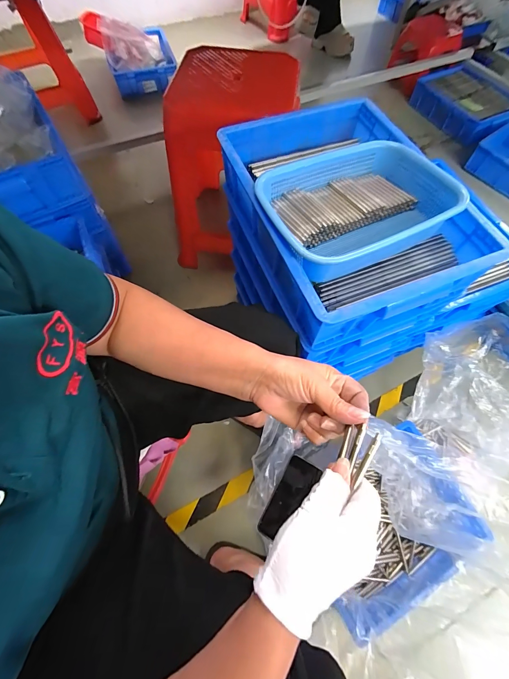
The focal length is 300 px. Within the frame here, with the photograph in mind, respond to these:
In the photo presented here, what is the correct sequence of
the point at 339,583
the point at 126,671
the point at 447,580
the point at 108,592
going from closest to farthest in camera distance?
1. the point at 339,583
2. the point at 126,671
3. the point at 108,592
4. the point at 447,580

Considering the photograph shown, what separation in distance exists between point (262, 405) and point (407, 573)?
23.10 inches

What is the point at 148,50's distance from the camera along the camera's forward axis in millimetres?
1271

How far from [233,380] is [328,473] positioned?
12.9 centimetres

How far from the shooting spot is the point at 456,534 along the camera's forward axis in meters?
0.56

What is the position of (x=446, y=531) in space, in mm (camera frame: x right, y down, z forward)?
(362, 358, 575)

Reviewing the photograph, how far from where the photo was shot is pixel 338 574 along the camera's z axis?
0.24 metres

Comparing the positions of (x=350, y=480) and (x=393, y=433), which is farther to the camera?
(x=393, y=433)

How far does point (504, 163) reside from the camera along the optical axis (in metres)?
1.11

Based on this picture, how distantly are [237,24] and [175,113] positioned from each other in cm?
173.3

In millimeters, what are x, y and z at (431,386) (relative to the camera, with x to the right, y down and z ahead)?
(455, 117, 763)

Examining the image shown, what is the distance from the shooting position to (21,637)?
0.20m

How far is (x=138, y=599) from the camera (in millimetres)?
356

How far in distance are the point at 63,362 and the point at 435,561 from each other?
30.15 inches

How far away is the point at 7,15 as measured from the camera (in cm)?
123.3

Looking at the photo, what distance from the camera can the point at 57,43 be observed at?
3.189ft

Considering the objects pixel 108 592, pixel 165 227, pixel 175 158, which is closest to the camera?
pixel 108 592

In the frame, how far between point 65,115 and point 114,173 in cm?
28.5

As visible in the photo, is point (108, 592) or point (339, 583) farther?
point (108, 592)

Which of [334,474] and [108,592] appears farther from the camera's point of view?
[108,592]

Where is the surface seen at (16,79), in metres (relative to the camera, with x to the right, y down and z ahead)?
(-0.542, -0.595, 0.662)

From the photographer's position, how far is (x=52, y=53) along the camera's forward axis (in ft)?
3.30

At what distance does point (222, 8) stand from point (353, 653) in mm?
2664
